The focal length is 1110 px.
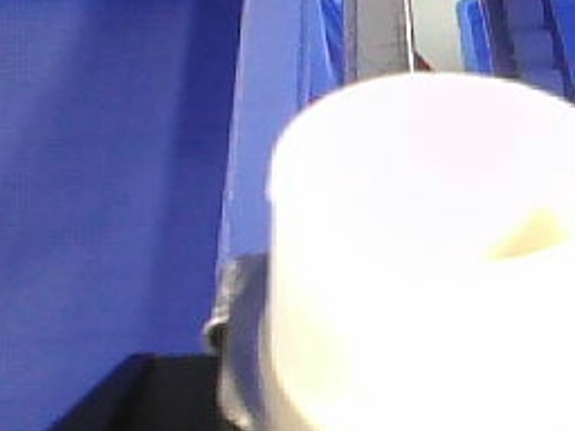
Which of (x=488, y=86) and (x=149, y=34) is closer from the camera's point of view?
(x=488, y=86)

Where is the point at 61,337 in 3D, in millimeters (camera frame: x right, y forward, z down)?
(-87, 455, 47)

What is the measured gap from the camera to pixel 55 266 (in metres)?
0.485

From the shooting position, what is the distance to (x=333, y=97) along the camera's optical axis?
10.7cm

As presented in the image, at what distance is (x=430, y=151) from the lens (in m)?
0.105

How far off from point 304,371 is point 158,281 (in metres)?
0.381

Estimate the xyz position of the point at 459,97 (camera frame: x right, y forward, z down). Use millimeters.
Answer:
(17, 107, -11)

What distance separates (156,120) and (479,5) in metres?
0.199

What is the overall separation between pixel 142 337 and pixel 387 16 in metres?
0.265

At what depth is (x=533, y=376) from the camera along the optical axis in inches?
3.50

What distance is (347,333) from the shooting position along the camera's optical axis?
89mm

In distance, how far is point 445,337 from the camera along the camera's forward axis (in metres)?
0.087

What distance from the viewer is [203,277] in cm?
46.8

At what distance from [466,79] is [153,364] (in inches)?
1.60

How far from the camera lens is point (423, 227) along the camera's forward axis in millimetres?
101

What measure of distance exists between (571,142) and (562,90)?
1.558 feet

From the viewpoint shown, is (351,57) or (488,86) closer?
(488,86)

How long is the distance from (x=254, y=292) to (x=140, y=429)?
0.015 metres

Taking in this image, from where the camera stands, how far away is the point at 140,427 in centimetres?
10.2

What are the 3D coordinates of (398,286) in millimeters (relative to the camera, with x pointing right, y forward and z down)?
(9, 87, 6)
